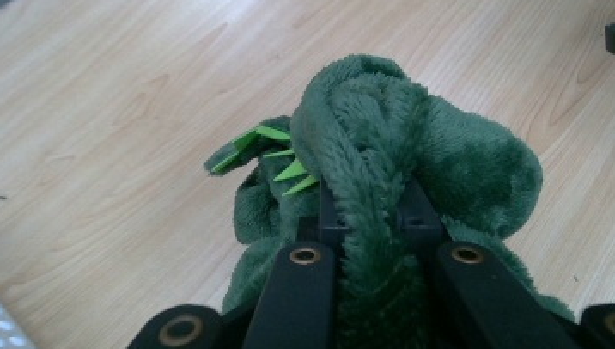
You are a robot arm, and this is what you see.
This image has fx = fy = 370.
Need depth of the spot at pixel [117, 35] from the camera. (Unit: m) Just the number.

0.346

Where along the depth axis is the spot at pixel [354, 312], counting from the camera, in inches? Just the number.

2.8

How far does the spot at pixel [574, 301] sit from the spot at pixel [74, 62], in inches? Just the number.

17.0

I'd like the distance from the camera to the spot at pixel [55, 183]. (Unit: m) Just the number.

0.294

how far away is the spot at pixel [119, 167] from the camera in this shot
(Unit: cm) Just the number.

29.5

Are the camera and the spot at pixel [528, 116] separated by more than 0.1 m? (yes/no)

yes

